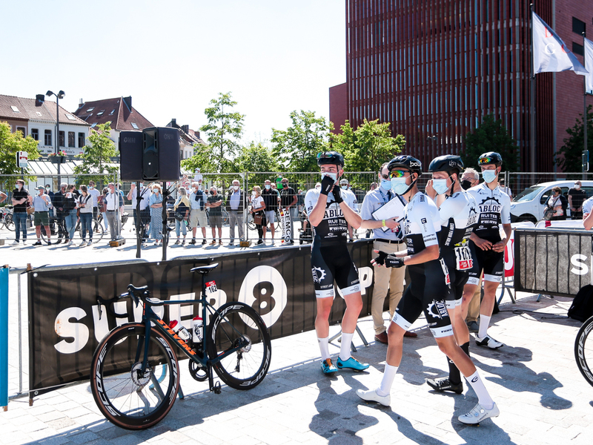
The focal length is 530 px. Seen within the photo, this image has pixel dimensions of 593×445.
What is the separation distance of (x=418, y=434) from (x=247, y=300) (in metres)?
2.19

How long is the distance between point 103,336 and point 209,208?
12.9m

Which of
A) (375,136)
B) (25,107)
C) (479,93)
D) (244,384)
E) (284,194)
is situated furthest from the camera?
(25,107)

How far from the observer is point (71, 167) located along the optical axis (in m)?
58.4

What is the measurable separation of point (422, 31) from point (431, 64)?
4283 millimetres

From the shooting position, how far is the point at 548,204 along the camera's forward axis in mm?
17609

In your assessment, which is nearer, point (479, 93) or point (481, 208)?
point (481, 208)

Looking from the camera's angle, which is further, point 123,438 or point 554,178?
point 554,178

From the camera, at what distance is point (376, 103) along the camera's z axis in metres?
67.3

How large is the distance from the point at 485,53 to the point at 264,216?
48.3m

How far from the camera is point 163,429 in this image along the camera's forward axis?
390 centimetres

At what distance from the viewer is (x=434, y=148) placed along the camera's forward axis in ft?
205

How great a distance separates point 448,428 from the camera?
388cm

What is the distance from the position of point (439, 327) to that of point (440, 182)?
1.28 m

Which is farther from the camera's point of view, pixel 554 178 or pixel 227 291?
pixel 554 178

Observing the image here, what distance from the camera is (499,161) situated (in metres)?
6.05

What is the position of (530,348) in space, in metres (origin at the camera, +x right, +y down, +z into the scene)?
(2.65, 1.43, 5.97)

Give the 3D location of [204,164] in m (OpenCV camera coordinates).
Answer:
(-5.80, -3.68, 33.31)

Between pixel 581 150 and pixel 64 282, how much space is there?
47327 mm

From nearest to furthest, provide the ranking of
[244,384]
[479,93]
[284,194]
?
[244,384], [284,194], [479,93]

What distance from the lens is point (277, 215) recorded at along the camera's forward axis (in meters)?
18.5

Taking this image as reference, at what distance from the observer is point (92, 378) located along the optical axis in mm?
3730

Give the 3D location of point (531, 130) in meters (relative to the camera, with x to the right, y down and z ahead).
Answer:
(24.05, -9.46, 53.94)
